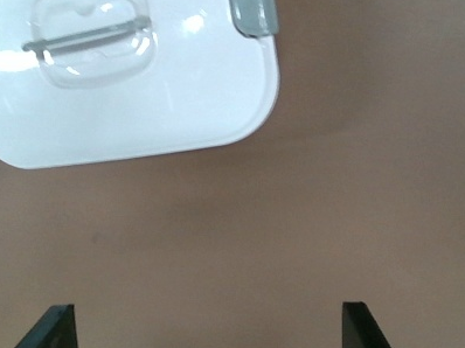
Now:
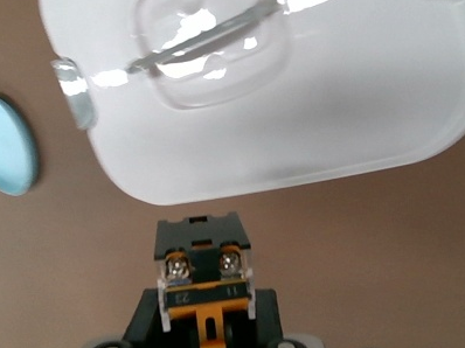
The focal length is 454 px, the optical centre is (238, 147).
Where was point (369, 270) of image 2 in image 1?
[190, 245]
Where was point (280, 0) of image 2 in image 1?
[152, 20]
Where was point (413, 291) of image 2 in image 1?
[220, 262]
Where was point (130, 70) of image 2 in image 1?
[20, 49]
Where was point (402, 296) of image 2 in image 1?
[212, 266]
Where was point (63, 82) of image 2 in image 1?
out of view
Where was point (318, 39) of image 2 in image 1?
[174, 51]
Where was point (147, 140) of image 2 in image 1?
[24, 110]
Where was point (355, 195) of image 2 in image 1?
[186, 183]
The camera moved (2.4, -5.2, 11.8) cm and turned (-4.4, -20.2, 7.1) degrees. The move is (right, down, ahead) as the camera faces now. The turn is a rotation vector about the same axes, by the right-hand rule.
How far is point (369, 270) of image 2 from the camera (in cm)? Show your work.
Same point in image 1: (190, 245)
Lens distortion: small
With the camera's turn undone = (190, 245) rotated by (4.4, 20.2, -7.1) degrees = (363, 206)
Shift in y = 206 - 270 = -64 px
Pixels from centre = 206 - 147 = 59 px
Depth = (focal length * move down - pixels from centre * move ahead) / shift = (454 * (-5.2) - 59 * 11.8) / (-64) = (-2360.8 - 696.2) / (-64) = -3057 / (-64) = 47.8 cm
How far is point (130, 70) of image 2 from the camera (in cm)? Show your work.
Same point in image 1: (20, 49)
Lens distortion: small
With the camera's turn undone = (20, 49) rotated by (4.4, 20.2, -7.1) degrees = (181, 40)
Shift in x = 181 - 130 = 51 px
Pixels from centre = 181 - 238 = -57 px
Depth = (focal length * move right - pixels from centre * move ahead) / shift = (454 * 2.4 - (-57) * 11.8) / 51 = (1089.6 - (-672.6)) / 51 = 1762.2 / 51 = 34.6 cm
